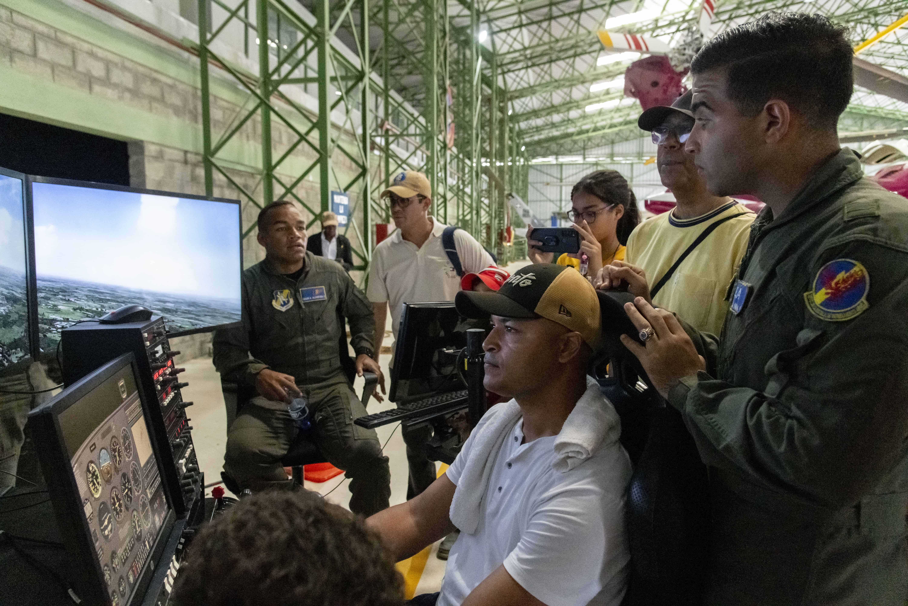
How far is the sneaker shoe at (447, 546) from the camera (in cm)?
257.8
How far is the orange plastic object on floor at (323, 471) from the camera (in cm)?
330.7
